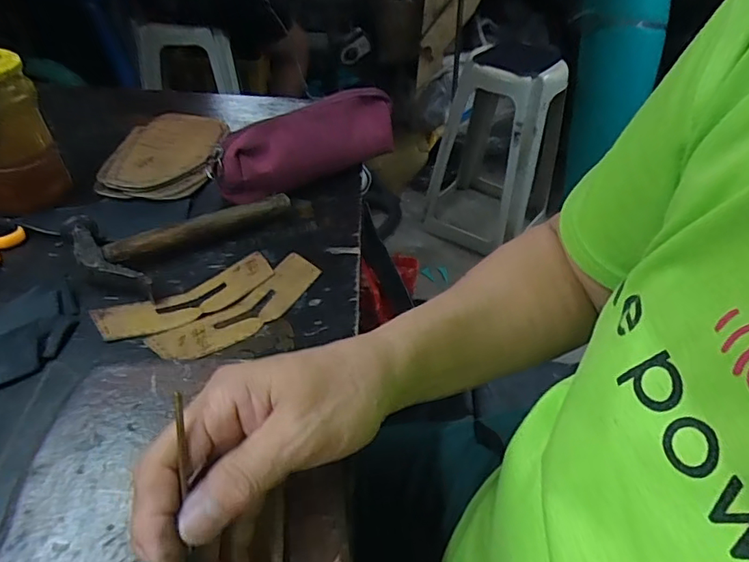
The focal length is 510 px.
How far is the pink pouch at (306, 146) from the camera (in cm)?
53.1
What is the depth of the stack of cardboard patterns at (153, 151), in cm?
56.4
